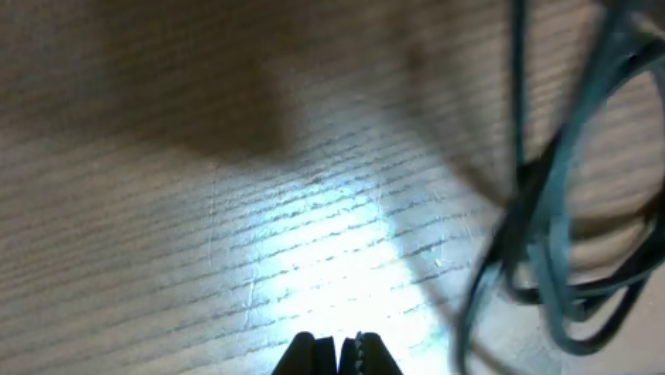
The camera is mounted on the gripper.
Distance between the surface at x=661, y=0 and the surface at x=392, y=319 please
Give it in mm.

roughly 130 millimeters

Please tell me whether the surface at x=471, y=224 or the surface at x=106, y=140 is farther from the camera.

the surface at x=471, y=224

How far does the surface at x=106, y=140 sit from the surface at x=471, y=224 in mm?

roughly 113 millimeters

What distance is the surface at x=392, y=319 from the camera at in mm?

roughly 157 millimeters

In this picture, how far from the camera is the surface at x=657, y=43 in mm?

roughly 140 millimeters

